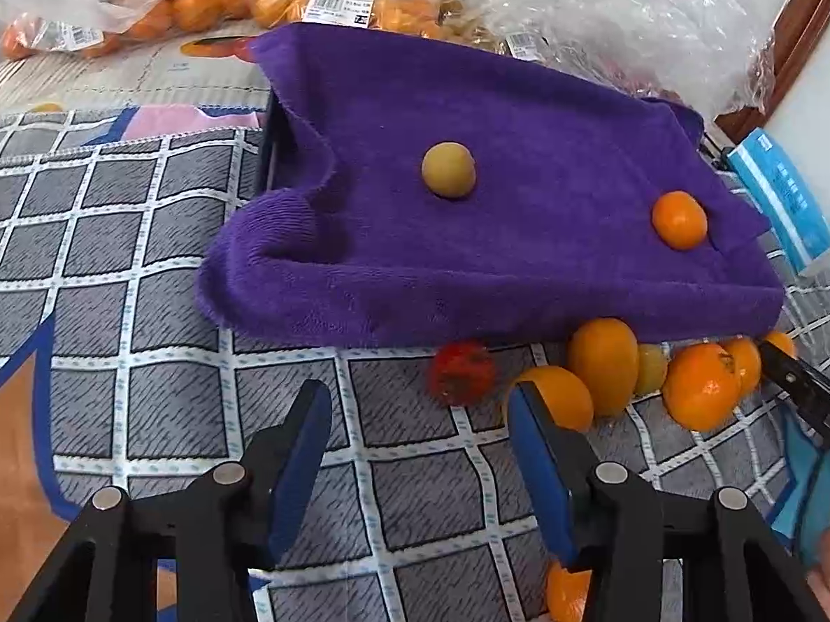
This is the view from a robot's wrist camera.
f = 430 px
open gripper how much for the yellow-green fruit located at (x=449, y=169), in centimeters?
Maybe 2.7 centimeters.
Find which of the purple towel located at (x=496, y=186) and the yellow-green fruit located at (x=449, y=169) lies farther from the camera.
The purple towel.
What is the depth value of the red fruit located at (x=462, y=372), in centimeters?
Estimated at 14.7 centimeters.
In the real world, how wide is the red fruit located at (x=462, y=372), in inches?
I'd put it at 1.0 inches.
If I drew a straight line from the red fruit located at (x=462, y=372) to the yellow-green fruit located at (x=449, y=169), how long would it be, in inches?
Looks like 3.9 inches.
